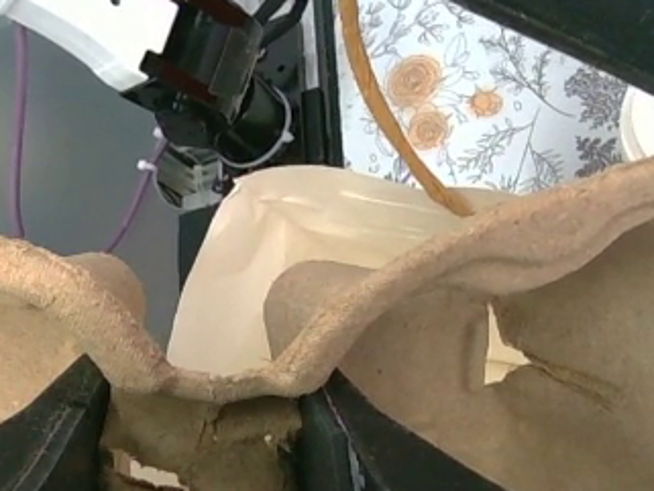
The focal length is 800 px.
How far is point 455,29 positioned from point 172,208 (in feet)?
0.812

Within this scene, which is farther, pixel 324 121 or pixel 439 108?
pixel 324 121

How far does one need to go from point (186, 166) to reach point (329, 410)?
534mm

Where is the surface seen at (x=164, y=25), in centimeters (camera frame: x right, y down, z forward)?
(-9.5, -12.8, 45.9)

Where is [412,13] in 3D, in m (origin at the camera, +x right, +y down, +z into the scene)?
(0.058, -0.163, 0.579)

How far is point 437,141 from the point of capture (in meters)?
0.536

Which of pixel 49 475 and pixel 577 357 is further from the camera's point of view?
pixel 577 357

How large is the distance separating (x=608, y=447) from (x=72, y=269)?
99 mm

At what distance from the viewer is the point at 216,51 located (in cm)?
47.8

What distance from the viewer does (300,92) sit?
1.971 ft

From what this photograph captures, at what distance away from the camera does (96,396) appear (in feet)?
0.363

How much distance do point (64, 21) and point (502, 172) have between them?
0.901 feet

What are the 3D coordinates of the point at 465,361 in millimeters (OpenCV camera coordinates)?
(24, 21, 147)

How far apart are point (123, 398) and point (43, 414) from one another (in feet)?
0.040

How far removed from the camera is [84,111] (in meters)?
0.715

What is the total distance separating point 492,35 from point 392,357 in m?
0.446

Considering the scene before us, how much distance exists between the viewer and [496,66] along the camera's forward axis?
53.6 cm

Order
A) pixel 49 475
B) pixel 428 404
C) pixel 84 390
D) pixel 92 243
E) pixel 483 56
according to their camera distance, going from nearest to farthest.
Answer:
pixel 49 475, pixel 84 390, pixel 428 404, pixel 483 56, pixel 92 243

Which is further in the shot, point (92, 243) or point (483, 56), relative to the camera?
point (92, 243)

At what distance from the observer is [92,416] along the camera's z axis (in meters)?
0.106

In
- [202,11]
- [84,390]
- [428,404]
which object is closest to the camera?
[84,390]

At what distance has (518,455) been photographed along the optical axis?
152 millimetres

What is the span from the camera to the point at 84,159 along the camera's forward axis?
69.3cm
